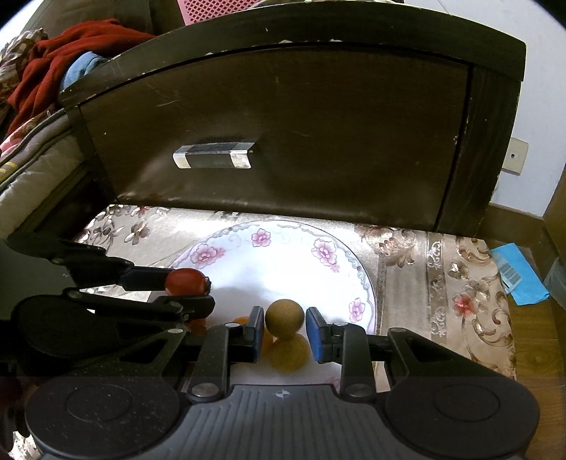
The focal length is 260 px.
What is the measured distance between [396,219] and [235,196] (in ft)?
0.57

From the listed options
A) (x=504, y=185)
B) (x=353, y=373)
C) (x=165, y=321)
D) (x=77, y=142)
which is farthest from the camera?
(x=504, y=185)

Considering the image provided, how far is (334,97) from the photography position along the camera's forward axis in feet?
0.58

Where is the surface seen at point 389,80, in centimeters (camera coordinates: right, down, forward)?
(7.8, -12.5, 15.3)

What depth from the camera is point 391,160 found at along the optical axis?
0.20 metres

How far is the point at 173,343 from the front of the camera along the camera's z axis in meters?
0.08

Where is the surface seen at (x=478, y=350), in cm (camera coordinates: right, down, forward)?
(15.4, 7.9, 15.3)

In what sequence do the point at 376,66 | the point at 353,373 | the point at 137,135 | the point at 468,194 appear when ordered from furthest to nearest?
the point at 137,135
the point at 468,194
the point at 376,66
the point at 353,373

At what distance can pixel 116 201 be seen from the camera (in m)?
0.37

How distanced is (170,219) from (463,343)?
34.4cm

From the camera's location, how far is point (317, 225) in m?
0.26

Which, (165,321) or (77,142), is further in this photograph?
(77,142)

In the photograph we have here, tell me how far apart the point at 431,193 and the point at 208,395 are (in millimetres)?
231

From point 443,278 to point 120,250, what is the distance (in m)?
0.37

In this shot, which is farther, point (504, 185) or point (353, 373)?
point (504, 185)

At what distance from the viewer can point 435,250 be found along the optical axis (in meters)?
0.22

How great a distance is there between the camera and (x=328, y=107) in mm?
185

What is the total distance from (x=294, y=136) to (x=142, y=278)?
0.556ft

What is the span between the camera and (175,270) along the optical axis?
7.32 inches

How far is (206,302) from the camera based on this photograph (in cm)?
17.6

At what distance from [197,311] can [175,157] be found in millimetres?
168

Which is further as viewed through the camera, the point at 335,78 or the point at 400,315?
the point at 400,315

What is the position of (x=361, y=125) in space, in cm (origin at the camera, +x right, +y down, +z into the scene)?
(6.2, -10.0, 18.8)
